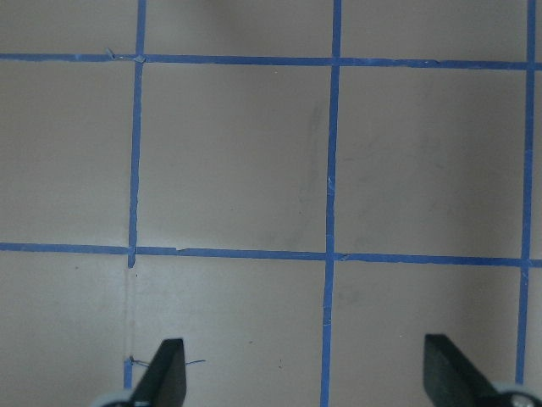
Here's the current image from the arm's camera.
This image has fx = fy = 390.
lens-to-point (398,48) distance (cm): 48
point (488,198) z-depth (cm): 48
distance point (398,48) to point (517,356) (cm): 40
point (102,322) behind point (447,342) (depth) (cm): 36
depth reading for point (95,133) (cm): 49
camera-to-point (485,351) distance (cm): 48
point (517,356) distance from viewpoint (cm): 48
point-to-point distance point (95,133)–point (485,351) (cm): 55
